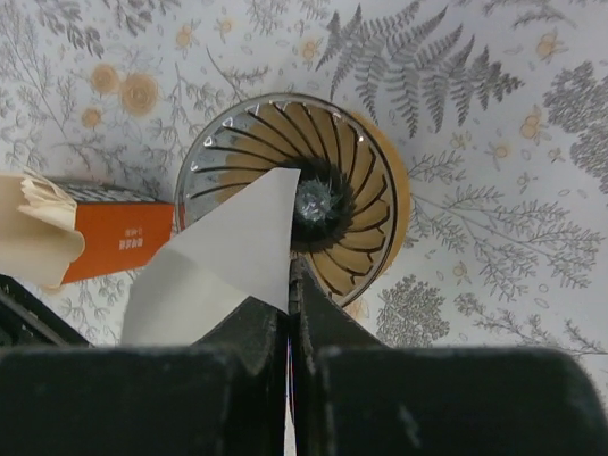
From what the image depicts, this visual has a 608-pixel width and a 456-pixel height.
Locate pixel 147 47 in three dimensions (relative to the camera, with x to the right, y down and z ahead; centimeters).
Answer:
(-14.3, -16.5, 39.6)

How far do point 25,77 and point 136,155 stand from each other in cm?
14.8

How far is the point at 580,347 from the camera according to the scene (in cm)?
33.6

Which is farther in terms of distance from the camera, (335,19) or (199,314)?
(335,19)

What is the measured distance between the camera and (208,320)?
0.162 metres

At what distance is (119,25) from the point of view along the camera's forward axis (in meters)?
0.400

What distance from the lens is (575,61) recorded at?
320 mm

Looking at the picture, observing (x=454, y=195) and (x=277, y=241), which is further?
(x=454, y=195)

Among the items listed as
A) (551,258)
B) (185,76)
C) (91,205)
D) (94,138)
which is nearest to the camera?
(91,205)

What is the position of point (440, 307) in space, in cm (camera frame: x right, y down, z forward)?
(10.8, 6.3, 35.7)

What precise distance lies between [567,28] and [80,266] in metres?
0.381

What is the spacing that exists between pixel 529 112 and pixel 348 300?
0.221 m

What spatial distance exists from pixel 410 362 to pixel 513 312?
35.0 centimetres

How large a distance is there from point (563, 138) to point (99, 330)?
0.437m

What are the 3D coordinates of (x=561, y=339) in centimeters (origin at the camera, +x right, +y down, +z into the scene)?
(19.4, 8.3, 33.8)

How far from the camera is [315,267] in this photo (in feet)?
0.821

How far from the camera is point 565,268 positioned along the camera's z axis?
0.333m

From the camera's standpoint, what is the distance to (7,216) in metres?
0.336

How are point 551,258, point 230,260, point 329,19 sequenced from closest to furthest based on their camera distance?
point 230,260
point 551,258
point 329,19

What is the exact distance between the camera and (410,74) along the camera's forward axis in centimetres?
34.6

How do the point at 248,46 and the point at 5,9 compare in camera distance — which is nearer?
the point at 248,46

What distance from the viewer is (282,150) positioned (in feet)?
0.803

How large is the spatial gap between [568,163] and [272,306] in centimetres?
31.0
